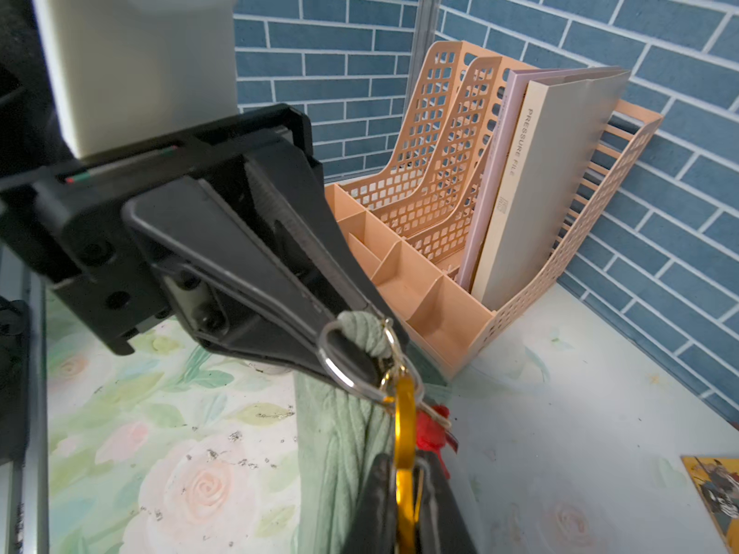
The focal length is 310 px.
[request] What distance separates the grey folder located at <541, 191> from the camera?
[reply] Looks like 340 millimetres.
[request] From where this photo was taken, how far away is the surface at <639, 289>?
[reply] Estimated at 469 millimetres.
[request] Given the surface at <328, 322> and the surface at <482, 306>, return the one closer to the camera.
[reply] The surface at <328, 322>, I think.
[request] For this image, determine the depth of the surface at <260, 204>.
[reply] 117 millimetres.
